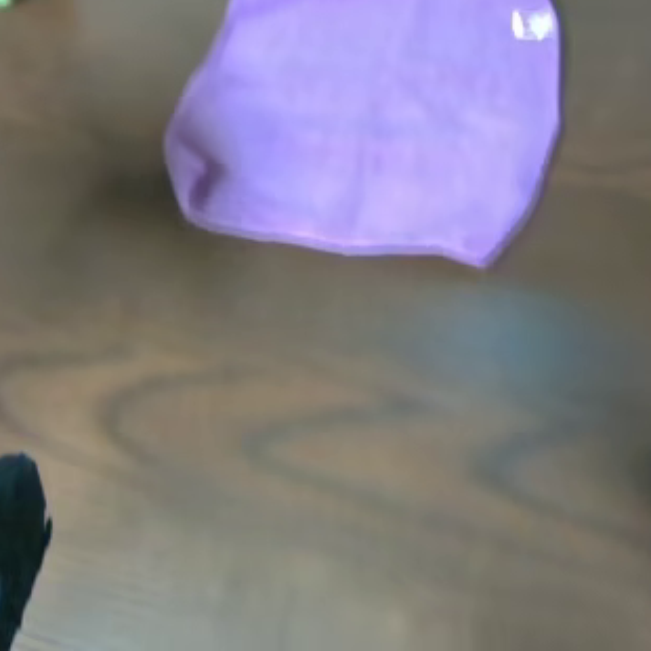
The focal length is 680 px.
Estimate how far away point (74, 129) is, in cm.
57.1
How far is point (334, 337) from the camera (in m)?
0.439
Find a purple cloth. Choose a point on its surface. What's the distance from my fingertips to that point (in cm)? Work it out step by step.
Where the fingertips would meet: pixel (368, 520), depth ≈ 9.5 cm
Purple cloth: pixel (364, 129), depth ≈ 52.7 cm
Forward = object depth - fingertip depth = 52.7 - 9.5 = 43.2 cm
Right of the fingertips ≈ -0.4 cm
Down from the fingertips ≈ -14.3 cm
Distance = √(forward² + right² + down²) = √(43.2² + (-0.4)² + (-14.3)²) = 45.5 cm
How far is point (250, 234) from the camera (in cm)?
48.8
